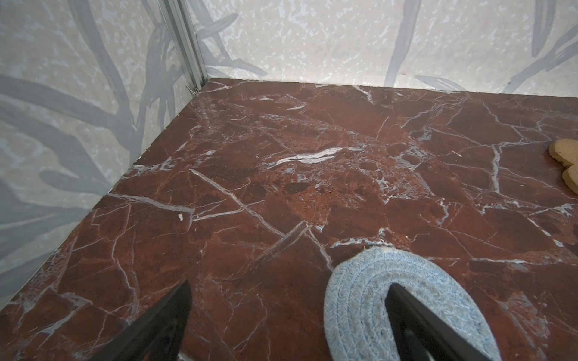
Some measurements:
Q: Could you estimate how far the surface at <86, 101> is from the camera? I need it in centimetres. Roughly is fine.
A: Roughly 26 cm
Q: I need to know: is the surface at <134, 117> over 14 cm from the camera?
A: Yes
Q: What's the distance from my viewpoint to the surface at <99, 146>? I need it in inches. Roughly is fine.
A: Roughly 11 in
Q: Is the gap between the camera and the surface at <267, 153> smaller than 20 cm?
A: No
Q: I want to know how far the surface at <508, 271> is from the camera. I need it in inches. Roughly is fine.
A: Roughly 6 in
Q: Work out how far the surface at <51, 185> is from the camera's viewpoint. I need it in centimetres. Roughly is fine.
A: Roughly 23 cm
